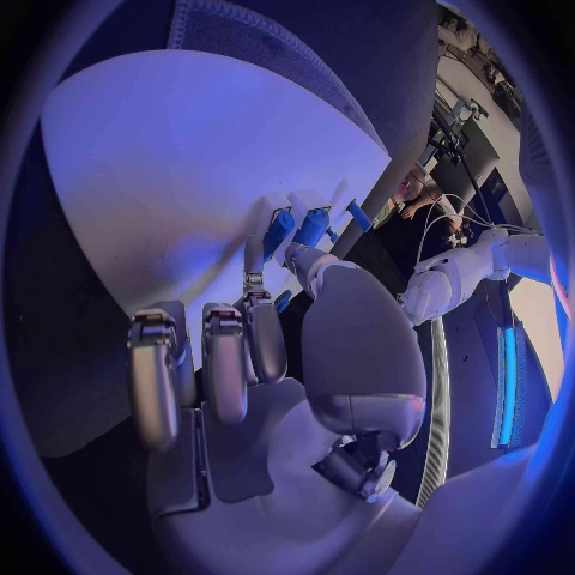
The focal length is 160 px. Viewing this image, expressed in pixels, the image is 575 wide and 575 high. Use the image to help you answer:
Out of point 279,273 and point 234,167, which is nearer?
point 234,167

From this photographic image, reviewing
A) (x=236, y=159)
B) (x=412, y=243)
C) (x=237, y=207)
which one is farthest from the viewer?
(x=412, y=243)

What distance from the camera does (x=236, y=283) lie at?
0.17 metres

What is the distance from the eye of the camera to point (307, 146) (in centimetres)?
9.9

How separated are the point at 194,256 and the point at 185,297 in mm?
38

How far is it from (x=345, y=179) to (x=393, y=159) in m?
0.20

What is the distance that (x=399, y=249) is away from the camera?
203.3cm

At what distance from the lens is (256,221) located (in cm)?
12.3

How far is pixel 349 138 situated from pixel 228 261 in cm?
14.5

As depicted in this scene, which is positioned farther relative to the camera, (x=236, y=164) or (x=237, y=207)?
(x=237, y=207)

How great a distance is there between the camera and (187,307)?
0.430 ft

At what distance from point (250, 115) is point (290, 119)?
2.7cm

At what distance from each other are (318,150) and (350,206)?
13.5 cm

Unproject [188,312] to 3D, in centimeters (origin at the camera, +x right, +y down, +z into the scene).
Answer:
(-9.1, 1.9, 13.7)

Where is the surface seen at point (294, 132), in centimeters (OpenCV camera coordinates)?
(0.7, -7.9, 8.4)

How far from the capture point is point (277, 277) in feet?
0.81

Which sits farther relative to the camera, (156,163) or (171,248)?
(171,248)

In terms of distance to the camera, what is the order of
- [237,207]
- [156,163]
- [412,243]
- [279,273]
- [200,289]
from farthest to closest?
[412,243]
[279,273]
[200,289]
[237,207]
[156,163]

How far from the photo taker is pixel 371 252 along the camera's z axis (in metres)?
1.96

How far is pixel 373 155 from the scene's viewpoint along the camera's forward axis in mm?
169

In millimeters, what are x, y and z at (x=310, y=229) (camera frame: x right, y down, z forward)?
(24, -41, 137)

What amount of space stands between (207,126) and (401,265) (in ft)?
8.97

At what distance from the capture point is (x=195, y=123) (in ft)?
0.16
